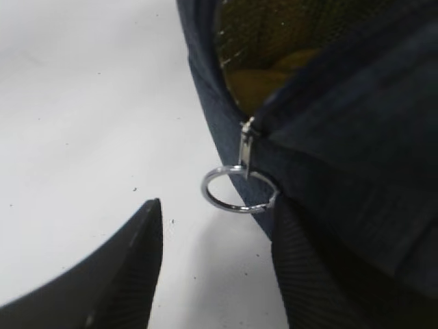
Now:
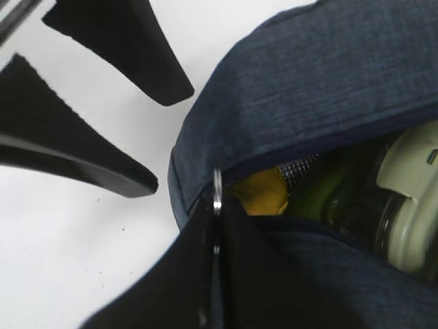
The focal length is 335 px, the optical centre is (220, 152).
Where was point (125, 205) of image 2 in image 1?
[169, 197]
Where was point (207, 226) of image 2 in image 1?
on the gripper
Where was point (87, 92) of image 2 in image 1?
[104, 82]
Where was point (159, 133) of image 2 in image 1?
[196, 103]
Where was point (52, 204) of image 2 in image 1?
[79, 215]
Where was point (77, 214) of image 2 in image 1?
[111, 220]
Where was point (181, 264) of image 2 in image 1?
on the gripper
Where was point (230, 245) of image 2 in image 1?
on the gripper
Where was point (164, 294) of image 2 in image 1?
on the gripper
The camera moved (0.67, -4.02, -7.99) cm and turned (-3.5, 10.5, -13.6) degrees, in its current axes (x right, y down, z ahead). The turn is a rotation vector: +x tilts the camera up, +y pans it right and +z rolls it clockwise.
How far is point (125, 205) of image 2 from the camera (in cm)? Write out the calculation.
Match in image 1: (169, 197)
Lens distortion: small
Corrected for the turn = (169, 197) rotated by (3.5, -10.5, 13.6) degrees = (97, 157)
Parallax in y = 157 - 205 = -48 px
Pixels from centre = 157 - 152 = 5 px
Depth = (focal length * move down - pixels from centre * move ahead) / parallax = (335 * (-4.02) - 5 * (-7.99)) / (-48) = (-1346.7 - (-39.95)) / (-48) = -1306.75 / (-48) = 27.2 cm
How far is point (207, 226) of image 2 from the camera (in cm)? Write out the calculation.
Match in image 1: it moves with the camera, so can't triangulate
Depth: about 9.5 cm
